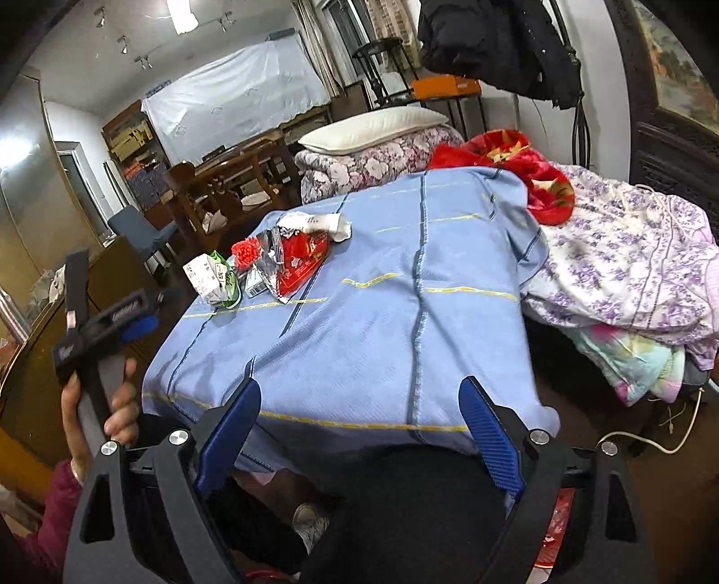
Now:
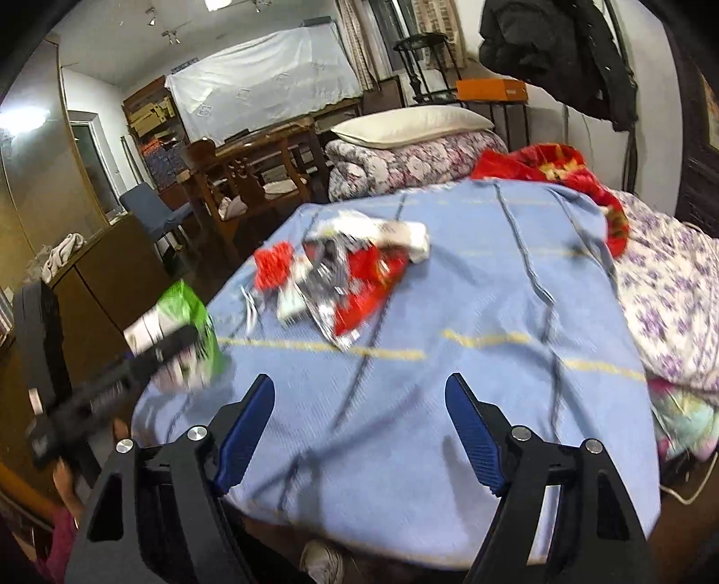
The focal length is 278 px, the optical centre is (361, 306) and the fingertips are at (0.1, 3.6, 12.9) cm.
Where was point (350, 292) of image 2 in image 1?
[289, 266]
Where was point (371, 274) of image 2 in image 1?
[304, 252]
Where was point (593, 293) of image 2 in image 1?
[474, 242]
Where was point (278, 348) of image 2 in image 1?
[245, 310]
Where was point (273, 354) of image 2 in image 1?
[242, 314]
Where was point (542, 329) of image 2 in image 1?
[413, 270]
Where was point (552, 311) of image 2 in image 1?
[421, 256]
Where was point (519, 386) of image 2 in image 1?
[394, 307]
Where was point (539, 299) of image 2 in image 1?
[414, 250]
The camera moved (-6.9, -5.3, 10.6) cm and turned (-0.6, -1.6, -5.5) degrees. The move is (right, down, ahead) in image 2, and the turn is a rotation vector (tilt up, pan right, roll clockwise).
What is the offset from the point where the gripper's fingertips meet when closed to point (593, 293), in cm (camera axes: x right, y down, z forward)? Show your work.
Match in image 1: (474, 242)
Lens distortion: too large to triangulate
Estimated depth ≈ 19.2 cm
Right of the camera ≈ 21.8 cm
Down from the camera ≈ -1.3 cm
From the fingertips = (right, down, depth) - fingertips = (21.8, -1.3, 19.2) - (0.1, 3.6, 12.9) = (21.7, -4.9, 6.3) cm
Would closing now pinch that exact spot? no
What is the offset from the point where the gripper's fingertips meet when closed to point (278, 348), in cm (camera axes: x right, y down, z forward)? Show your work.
Match in image 1: (245, 310)
Lens distortion: small
Without the rotation = (245, 310) rotated by (0.6, 1.6, 5.5) degrees = (254, 296)
Disparity in y = 296 - 348 = -52 px
Pixels from centre = 296 - 306 = -10 px
Depth = (focal length × move down - pixels from centre × move ahead) / disparity = (278 × (-5.3) - (-10) × 10.6) / (-52) = (-1473.4 - (-106)) / (-52) = -1367.4 / (-52) = 26.3 cm
Right of the camera ≈ -8.1 cm
Down from the camera ≈ 4.1 cm
From the fingertips = (right, down, depth) - fingertips = (-8.1, 4.1, 26.3) - (0.1, 3.6, 12.9) = (-8.2, 0.5, 13.4) cm
Would closing now pinch that exact spot? no
